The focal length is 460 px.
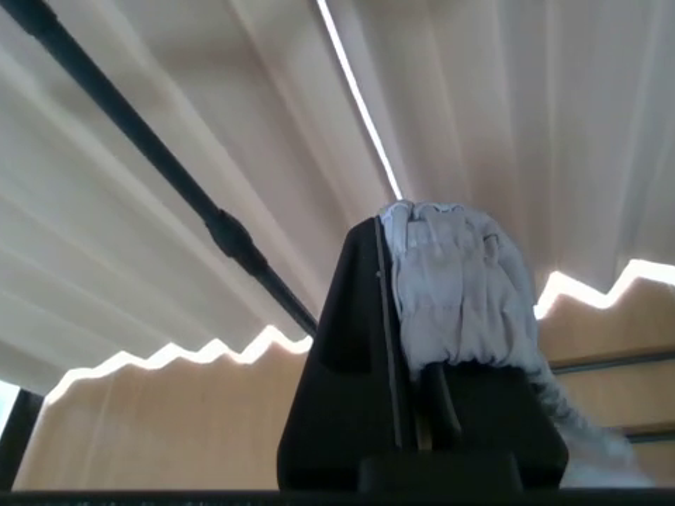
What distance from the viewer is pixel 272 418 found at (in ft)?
4.282

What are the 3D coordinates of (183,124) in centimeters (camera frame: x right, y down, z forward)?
(-23.4, -19.7, 71.0)

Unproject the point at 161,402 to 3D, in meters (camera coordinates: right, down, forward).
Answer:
(-0.558, 0.476, 1.475)

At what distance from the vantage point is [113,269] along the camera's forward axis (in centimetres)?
106.2

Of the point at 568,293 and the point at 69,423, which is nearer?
the point at 568,293

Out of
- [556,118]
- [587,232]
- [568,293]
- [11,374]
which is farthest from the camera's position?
[11,374]

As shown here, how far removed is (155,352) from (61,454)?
1.534ft

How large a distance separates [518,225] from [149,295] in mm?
885

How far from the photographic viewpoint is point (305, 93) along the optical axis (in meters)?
0.664

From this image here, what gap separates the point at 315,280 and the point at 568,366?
60.6cm

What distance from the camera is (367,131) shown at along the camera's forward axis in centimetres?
70.2

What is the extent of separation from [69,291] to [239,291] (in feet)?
1.349

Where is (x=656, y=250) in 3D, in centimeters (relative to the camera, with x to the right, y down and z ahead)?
(66.7, -0.5, 91.8)

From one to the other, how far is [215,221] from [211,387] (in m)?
1.103

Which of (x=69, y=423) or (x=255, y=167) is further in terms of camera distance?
(x=69, y=423)

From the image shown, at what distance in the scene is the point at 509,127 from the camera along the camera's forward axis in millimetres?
685

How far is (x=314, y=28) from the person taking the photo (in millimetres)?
577

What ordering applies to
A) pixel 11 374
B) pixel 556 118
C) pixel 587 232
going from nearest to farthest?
pixel 556 118
pixel 587 232
pixel 11 374

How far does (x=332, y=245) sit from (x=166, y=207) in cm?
33.2

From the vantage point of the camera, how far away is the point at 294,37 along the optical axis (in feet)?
1.962

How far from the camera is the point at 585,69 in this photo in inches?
23.97

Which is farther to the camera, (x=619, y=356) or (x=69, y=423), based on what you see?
(x=69, y=423)

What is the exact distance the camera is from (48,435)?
155.9 centimetres
